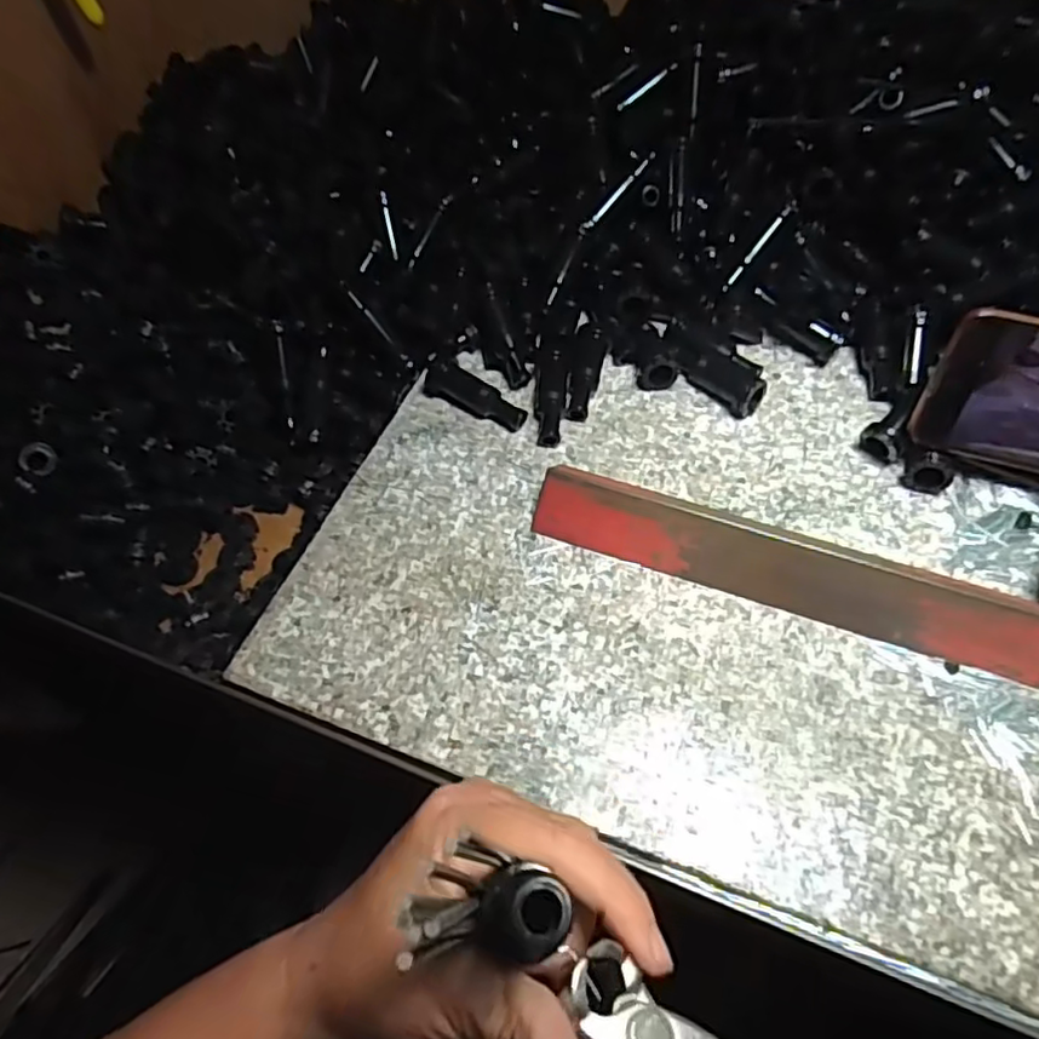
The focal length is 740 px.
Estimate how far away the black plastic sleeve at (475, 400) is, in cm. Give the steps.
Edges: (426, 372), (527, 417)
Physical span: about 6.8 cm
Span in the image = sqrt((527 - 426)^2 + (417 - 372)^2) = 111 px
Distance = focal length * physical span / span in the image = 740 * 6.8 / 111 = 45.3 cm
